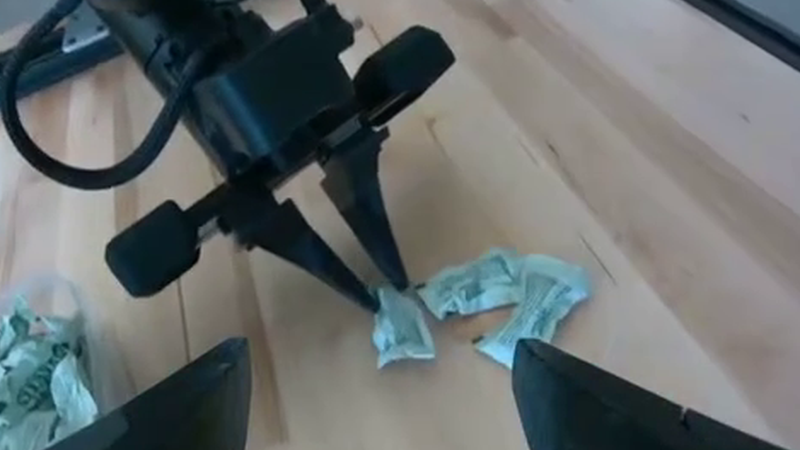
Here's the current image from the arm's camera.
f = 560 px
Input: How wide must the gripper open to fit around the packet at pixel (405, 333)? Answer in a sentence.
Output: The packet at pixel (405, 333) has a width of 2.3 cm.
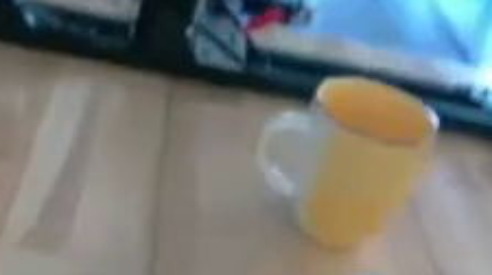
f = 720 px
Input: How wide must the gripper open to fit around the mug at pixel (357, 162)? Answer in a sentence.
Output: The mug at pixel (357, 162) has a width of 11.2 cm.
